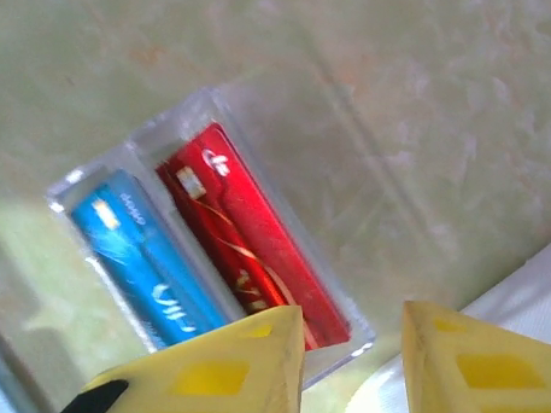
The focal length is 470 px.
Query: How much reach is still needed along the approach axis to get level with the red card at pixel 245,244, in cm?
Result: 6.8 centimetres.
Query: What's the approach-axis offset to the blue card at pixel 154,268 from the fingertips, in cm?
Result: 6.7 centimetres.
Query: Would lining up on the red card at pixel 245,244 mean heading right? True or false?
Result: False.
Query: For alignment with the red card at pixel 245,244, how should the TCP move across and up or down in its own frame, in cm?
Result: 3.7 centimetres left, 3.1 centimetres down.
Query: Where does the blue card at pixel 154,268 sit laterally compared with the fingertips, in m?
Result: 0.071 metres left.
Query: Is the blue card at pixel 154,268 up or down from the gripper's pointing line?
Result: Down.
